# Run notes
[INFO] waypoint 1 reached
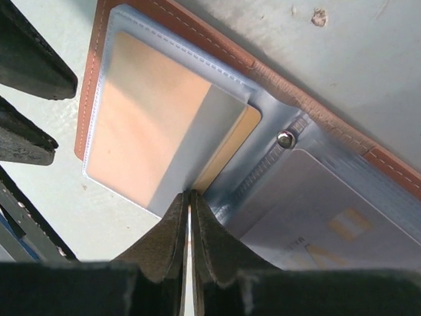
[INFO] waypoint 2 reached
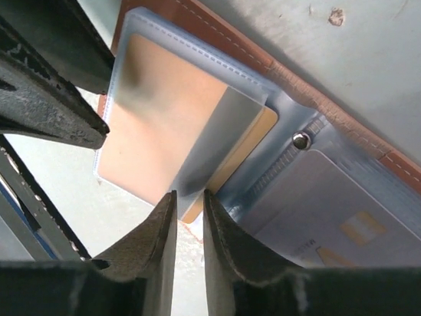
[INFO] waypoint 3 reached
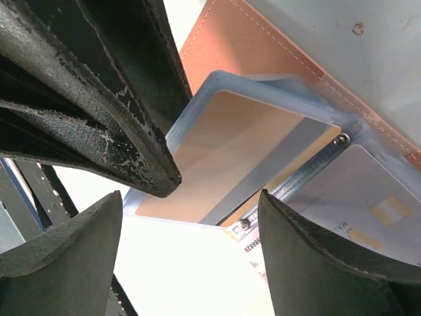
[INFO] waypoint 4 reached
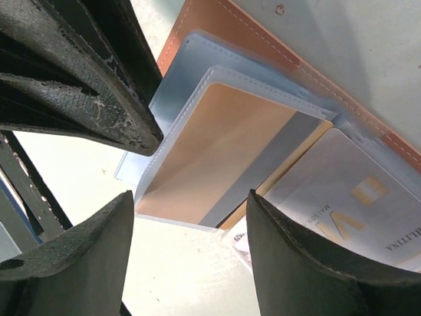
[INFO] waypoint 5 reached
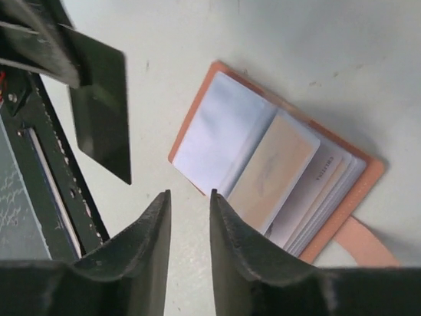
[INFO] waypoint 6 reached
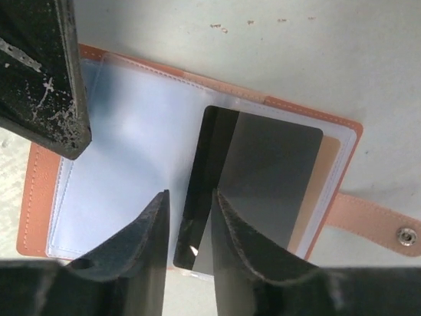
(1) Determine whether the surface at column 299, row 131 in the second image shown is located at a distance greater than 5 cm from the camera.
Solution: yep
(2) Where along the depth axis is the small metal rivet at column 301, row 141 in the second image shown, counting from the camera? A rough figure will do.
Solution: ~11 cm
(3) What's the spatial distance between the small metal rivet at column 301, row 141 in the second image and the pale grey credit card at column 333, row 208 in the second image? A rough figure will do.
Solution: ~2 cm
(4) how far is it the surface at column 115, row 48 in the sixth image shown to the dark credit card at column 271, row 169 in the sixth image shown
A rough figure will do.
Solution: ~10 cm
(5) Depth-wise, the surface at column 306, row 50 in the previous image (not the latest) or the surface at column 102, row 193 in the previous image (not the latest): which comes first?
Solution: the surface at column 306, row 50 in the previous image (not the latest)
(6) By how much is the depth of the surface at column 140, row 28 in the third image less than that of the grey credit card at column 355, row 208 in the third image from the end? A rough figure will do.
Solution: 4 cm
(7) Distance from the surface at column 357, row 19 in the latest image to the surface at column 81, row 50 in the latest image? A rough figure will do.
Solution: ~13 cm
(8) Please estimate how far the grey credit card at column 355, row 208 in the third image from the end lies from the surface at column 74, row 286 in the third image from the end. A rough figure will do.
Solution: ~11 cm
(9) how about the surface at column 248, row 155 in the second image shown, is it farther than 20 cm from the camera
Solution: nope
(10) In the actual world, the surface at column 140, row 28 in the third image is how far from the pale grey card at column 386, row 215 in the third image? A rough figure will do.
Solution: ~11 cm
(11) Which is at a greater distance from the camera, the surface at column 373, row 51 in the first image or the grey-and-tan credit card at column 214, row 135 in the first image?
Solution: the grey-and-tan credit card at column 214, row 135 in the first image
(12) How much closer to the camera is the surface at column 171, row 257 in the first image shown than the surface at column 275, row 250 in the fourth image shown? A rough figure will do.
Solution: 2 cm
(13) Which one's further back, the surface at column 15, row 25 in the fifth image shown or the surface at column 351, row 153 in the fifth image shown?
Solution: the surface at column 351, row 153 in the fifth image shown
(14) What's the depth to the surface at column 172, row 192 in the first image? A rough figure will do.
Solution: ~15 cm
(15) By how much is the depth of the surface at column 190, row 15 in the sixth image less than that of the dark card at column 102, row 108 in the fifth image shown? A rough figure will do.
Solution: 4 cm
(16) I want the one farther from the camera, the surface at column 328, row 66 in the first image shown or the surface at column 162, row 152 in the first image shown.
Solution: the surface at column 162, row 152 in the first image shown
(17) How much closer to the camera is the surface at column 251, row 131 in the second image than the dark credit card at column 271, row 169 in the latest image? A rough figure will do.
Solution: 6 cm
